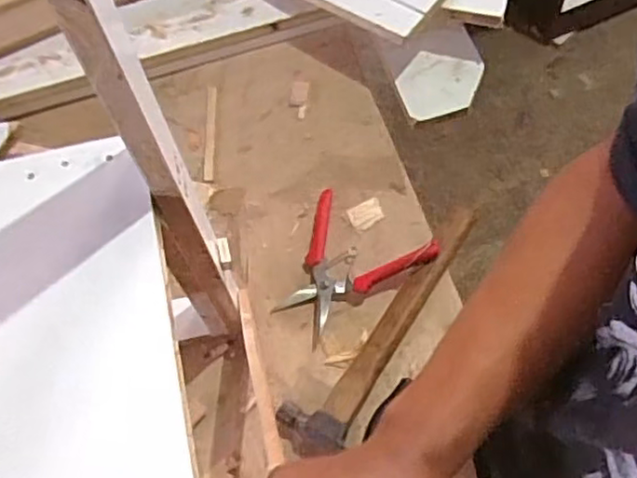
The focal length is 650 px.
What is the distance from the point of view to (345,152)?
2.594ft

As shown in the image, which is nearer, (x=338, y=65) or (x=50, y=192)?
(x=50, y=192)

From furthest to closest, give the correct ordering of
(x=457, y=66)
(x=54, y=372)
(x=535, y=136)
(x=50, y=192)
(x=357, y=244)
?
(x=535, y=136)
(x=457, y=66)
(x=357, y=244)
(x=50, y=192)
(x=54, y=372)

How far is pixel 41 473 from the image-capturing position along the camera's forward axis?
1.174ft

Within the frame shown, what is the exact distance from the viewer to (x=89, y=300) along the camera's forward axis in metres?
0.403

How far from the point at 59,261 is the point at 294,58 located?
0.504 m

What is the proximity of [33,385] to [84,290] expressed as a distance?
0.062 meters

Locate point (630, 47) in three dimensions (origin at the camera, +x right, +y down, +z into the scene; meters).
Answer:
(0.776, -0.476, 1.619)

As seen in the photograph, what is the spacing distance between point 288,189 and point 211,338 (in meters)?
0.197

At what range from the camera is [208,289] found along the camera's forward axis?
1.913 feet

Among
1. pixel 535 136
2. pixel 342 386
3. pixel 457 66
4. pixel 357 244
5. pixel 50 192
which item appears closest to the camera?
pixel 50 192

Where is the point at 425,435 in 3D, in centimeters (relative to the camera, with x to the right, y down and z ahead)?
(6.3, 11.5, 37.4)

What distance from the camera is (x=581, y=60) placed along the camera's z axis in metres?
1.617

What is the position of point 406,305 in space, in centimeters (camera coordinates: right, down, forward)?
(9.3, 7.0, 68.1)

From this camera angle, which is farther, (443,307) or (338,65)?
(338,65)

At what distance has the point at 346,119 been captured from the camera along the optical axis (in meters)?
0.809

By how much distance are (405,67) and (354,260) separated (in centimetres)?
27.8

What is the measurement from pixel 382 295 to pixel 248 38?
378 millimetres

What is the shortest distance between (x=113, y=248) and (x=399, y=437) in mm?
213

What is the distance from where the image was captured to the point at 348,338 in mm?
692

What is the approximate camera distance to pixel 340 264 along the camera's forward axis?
2.365 ft

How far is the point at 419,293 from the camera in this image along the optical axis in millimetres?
688

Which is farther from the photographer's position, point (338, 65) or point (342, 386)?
point (338, 65)
